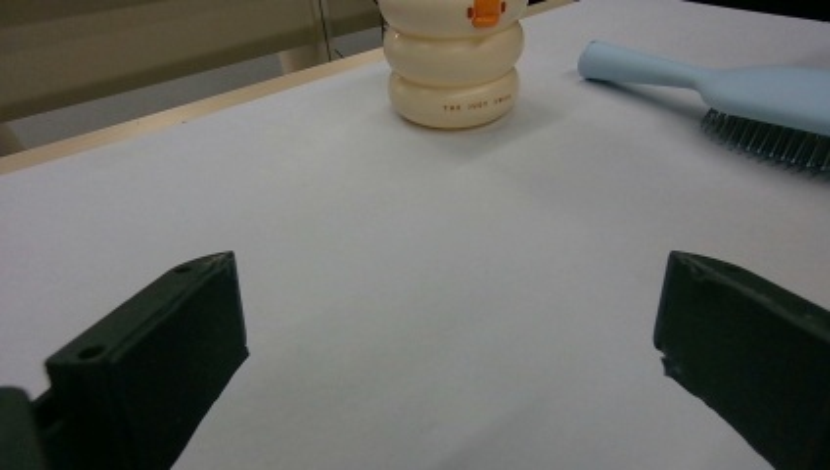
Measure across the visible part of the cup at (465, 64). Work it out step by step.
True size ≈ 9.2 cm
Endpoints: (388, 64), (515, 64)
Size in the image = 515 - 388 = 127 px
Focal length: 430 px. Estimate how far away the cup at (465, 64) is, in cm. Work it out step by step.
Distance = focal length × true size / size in the image = 430 × 9.2 / 127 = 31.1 cm
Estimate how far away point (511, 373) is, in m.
0.173
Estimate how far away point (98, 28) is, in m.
1.386
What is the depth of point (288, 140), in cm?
33.4
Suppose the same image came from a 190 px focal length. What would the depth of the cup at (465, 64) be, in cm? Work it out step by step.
Distance = focal length × true size / size in the image = 190 × 9.2 / 127 = 13.8 cm
